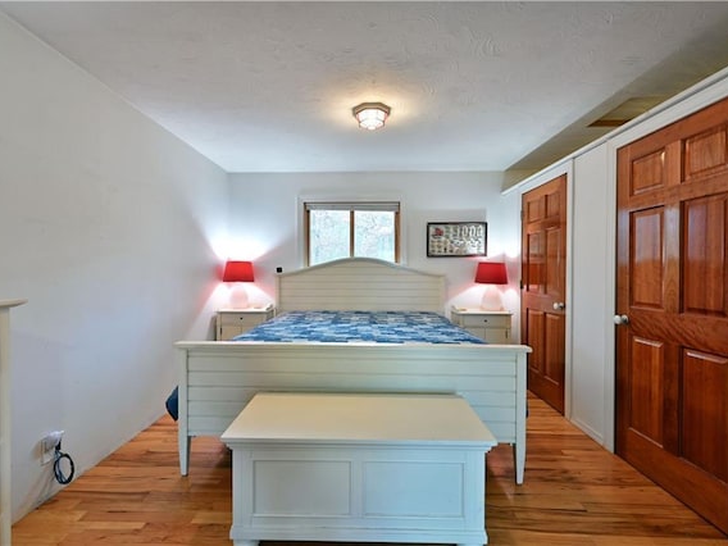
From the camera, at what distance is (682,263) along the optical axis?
1818 mm

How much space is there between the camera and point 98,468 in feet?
6.67

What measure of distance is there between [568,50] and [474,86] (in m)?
0.49

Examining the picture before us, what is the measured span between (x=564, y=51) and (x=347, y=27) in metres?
1.06

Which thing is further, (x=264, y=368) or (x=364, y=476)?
(x=264, y=368)

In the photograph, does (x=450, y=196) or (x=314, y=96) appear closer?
(x=314, y=96)

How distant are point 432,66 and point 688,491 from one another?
7.97 feet

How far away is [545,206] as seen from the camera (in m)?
3.14

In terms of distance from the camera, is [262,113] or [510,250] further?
[510,250]

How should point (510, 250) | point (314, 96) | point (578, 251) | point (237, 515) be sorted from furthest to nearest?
point (510, 250)
point (578, 251)
point (314, 96)
point (237, 515)

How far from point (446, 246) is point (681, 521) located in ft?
9.39

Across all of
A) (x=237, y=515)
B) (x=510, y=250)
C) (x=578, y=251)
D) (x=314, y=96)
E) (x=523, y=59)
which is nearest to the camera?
(x=237, y=515)

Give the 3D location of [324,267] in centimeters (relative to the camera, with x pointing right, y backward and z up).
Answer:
(-44, -405, 6)

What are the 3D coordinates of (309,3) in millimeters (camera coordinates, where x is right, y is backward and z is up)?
(-216, -1432, 1061)

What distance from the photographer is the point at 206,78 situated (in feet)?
6.58

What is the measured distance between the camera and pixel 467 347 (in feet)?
6.35

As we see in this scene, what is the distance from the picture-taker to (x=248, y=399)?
6.46ft

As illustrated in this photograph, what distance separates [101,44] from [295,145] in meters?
1.65

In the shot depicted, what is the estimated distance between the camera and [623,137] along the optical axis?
2209mm

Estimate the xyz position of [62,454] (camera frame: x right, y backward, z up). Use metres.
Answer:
(-1.53, -1.81, -0.92)

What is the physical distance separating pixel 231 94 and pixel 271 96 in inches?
9.2

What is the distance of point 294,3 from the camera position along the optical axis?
4.69ft

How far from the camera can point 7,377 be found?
1149 mm
